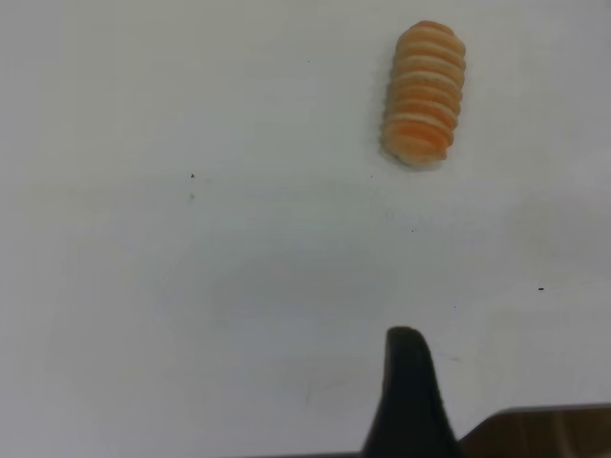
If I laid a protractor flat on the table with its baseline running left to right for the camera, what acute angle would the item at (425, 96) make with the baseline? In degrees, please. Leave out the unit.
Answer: 79
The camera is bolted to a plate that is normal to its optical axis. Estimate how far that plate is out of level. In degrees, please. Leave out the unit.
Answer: 27
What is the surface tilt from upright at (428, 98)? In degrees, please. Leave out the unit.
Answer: 84
